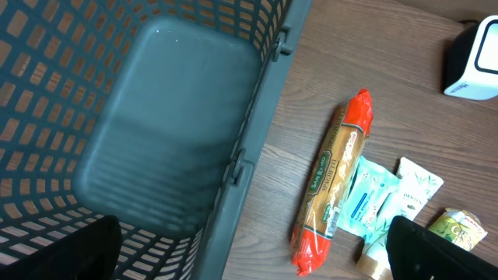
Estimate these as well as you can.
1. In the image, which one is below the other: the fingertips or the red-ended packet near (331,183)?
In the image, the fingertips are below the red-ended packet near (331,183).
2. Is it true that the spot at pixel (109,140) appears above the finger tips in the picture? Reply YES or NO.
YES.
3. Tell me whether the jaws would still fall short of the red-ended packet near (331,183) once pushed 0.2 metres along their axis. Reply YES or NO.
YES
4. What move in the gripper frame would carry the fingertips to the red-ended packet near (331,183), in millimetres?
The gripper should go 129 millimetres right, 165 millimetres down and 261 millimetres forward.
